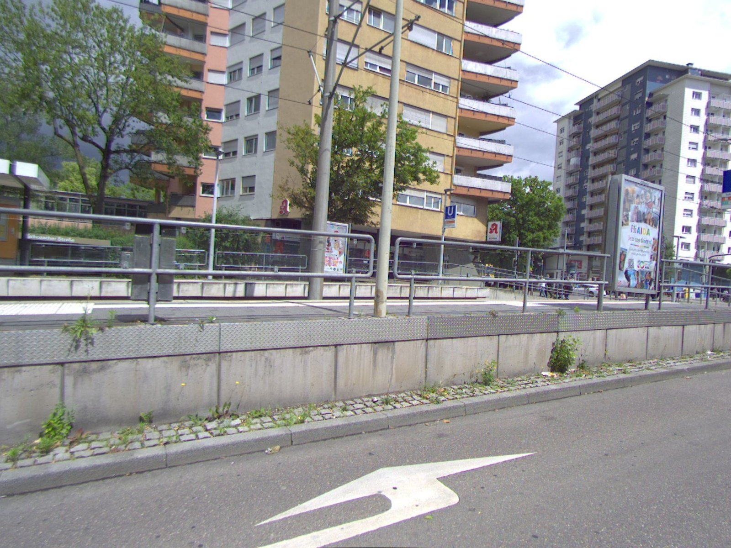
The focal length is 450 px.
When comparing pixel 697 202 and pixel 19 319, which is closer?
pixel 19 319

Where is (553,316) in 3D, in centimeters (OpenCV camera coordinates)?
(275, 60, 650)

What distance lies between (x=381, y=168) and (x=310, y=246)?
18.6 feet

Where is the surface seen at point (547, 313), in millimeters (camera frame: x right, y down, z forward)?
(2612, 536, 6389)

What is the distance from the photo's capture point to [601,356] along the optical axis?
7107 mm

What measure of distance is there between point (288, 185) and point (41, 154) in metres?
17.0

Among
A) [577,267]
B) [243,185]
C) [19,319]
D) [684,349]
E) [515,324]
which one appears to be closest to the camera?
[19,319]

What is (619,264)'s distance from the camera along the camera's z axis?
7470 mm

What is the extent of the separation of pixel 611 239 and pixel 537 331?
2.30 metres

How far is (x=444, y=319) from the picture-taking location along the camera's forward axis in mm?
5488

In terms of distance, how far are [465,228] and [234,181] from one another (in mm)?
17524

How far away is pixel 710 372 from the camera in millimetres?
7221

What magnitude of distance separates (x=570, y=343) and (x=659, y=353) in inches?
97.3

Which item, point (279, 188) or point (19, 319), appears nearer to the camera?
point (19, 319)

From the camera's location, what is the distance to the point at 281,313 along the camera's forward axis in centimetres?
494

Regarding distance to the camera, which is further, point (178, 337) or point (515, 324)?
point (515, 324)

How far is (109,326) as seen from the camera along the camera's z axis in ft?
12.3

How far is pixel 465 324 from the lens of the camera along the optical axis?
5.77 metres

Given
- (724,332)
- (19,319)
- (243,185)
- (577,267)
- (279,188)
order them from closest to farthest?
(19,319), (724,332), (279,188), (243,185), (577,267)

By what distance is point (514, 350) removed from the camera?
20.2 ft

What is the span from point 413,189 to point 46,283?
2478 centimetres

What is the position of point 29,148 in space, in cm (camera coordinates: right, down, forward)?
(-2125, -761, 2899)

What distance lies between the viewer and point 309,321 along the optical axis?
15.1 feet
